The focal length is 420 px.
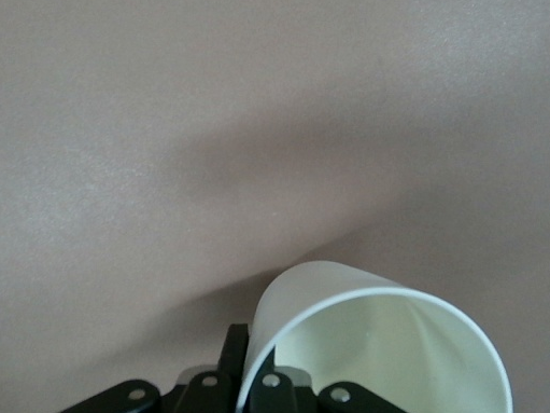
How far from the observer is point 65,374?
201 mm

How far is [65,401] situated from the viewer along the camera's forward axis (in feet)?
0.66

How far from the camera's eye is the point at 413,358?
0.17 m

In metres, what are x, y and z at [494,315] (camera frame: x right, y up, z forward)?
(0.115, -0.057, 0.217)

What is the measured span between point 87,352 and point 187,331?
0.160 feet

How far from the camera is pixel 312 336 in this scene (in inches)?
7.91

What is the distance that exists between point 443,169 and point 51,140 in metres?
0.19

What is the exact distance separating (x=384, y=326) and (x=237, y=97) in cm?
12.7

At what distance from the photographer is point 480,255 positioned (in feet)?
0.70

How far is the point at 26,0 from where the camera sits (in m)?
0.18

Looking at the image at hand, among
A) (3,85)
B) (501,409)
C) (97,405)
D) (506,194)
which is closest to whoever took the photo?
(97,405)

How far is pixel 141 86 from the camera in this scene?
0.19 metres

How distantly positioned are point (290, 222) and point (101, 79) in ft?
0.36

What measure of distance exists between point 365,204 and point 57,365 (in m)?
0.17

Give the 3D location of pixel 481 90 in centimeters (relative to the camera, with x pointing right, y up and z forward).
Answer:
(10.3, 5.8, 20.6)

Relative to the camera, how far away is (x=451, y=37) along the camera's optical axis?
202 mm

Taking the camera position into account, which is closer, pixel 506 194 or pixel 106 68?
pixel 106 68

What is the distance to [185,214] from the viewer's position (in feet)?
0.65

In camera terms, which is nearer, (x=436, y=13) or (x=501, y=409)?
(x=501, y=409)

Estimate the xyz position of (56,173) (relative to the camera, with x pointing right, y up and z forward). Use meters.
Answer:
(-0.101, 0.015, 0.192)

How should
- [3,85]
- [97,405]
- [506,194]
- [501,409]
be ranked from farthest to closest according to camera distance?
[506,194] > [3,85] > [501,409] > [97,405]

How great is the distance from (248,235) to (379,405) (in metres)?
0.11

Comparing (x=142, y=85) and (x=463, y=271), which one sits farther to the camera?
(x=463, y=271)
